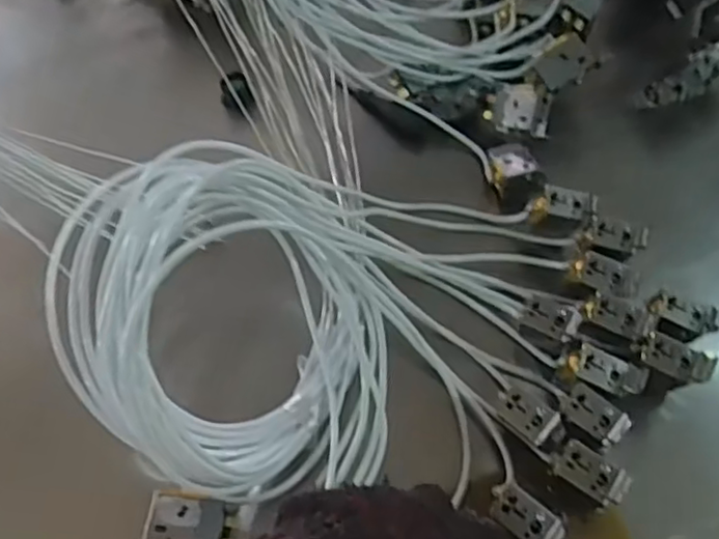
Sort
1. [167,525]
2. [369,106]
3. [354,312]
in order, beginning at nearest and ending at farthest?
[167,525] < [354,312] < [369,106]

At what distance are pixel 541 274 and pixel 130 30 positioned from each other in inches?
21.23

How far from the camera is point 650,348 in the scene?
16.55 inches

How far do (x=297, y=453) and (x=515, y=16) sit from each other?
432 millimetres

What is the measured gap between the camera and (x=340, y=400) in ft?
1.46

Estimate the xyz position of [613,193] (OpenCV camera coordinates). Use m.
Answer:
(0.239, -0.072, 0.638)

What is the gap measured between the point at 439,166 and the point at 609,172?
0.17m

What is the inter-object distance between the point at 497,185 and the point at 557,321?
0.523 feet

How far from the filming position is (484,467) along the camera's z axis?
0.43m

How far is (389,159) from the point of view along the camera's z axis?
644 millimetres

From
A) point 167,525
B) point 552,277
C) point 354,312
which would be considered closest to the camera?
point 167,525

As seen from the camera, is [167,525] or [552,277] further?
[552,277]

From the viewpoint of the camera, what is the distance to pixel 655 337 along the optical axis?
16.64 inches

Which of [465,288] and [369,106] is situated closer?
[465,288]

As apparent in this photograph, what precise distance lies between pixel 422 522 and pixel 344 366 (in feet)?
0.50

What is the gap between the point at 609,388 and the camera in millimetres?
412

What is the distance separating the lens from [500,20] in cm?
63.6

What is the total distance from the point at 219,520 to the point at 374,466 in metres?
0.10

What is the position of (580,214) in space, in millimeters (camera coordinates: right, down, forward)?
(161, -40, 493)

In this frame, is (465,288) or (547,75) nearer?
(465,288)

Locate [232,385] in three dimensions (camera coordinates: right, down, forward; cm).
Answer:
(-10.9, 10.0, 58.6)

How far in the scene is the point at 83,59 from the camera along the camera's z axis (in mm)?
750

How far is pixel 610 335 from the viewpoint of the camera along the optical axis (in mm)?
449
